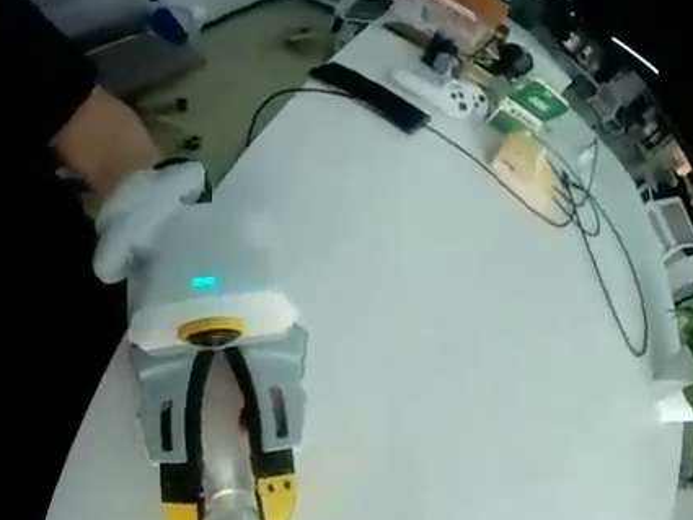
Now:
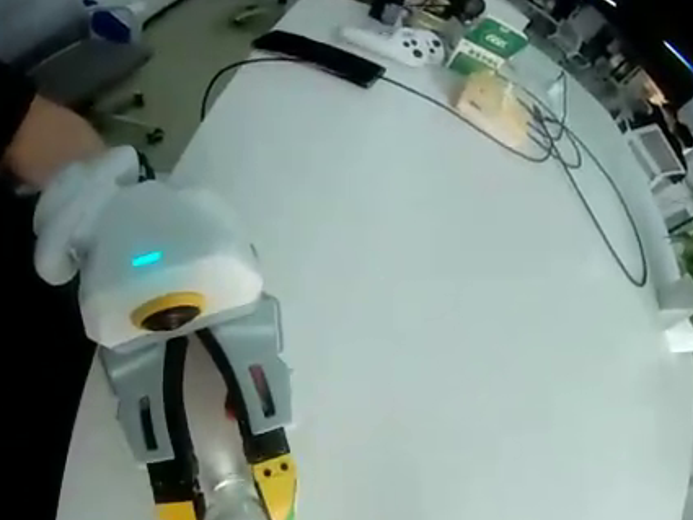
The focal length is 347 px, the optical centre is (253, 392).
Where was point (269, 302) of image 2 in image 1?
[299, 333]
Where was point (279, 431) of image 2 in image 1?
[288, 451]
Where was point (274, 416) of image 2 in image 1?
[286, 437]
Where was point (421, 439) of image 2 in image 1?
[416, 476]
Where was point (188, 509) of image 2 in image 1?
[192, 511]
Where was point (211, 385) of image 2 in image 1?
[229, 398]
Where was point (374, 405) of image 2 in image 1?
[377, 438]
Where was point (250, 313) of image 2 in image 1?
[279, 340]
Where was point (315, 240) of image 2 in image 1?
[344, 275]
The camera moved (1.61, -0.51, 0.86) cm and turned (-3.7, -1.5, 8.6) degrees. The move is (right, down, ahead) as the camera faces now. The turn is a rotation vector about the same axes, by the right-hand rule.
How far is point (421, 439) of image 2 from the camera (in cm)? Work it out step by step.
Match in image 1: (416, 476)
Lens distortion: too large to triangulate
Depth by eye ≈ 23.8 cm
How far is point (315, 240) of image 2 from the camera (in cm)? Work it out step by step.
Match in image 1: (344, 275)
Lens distortion: too large to triangulate
Depth by eye ≈ 24.5 cm
